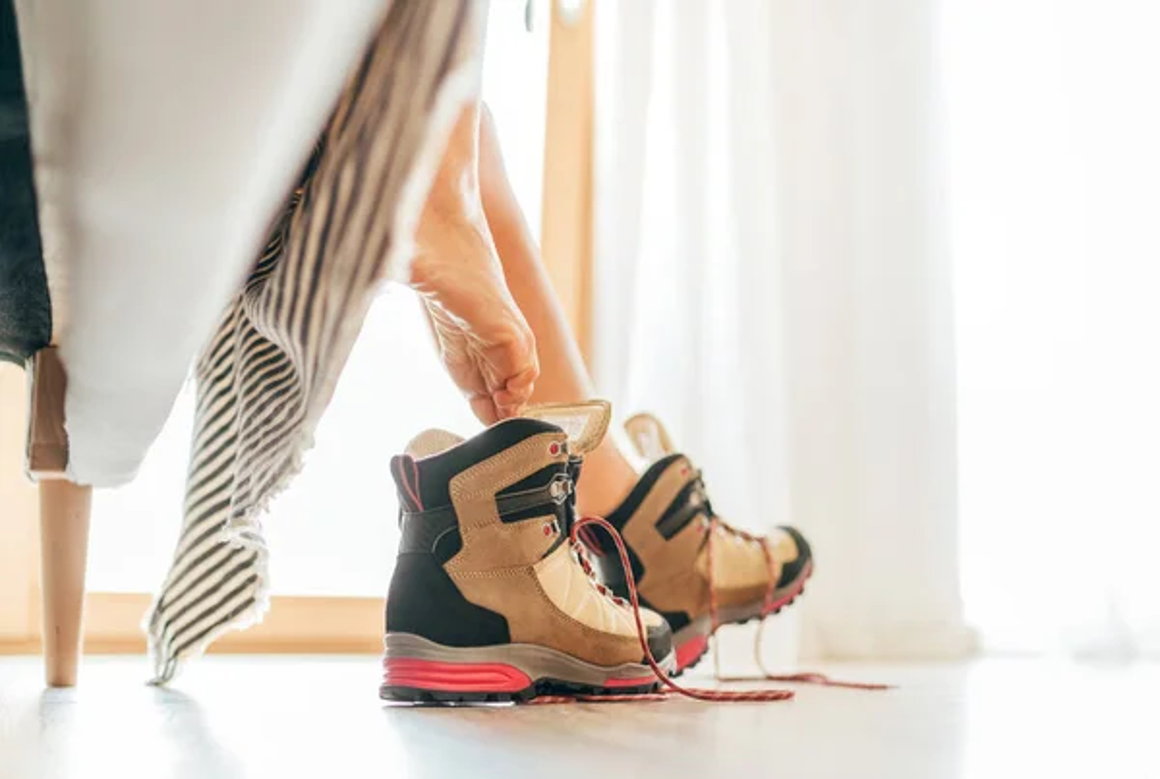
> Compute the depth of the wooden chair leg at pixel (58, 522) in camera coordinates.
around 135.9 cm
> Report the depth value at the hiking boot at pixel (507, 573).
around 120.0 cm
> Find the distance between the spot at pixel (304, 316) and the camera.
around 87.9 cm
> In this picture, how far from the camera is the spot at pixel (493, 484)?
around 119.9 cm
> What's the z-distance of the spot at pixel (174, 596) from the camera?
around 138.2 cm
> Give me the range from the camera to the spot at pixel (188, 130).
around 81.9 cm
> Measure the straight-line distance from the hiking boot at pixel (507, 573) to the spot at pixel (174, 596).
around 31.5 cm
